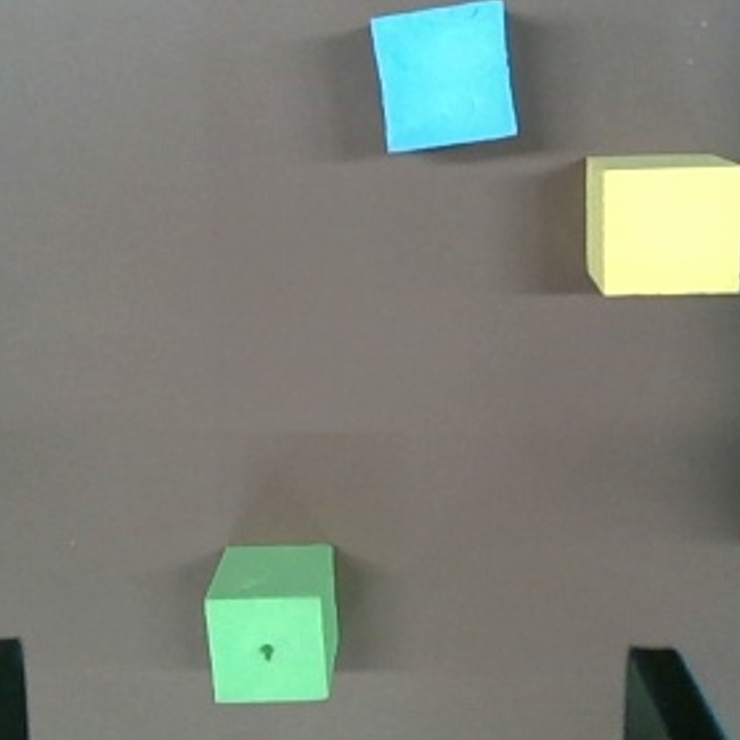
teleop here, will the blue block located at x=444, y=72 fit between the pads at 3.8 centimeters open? No
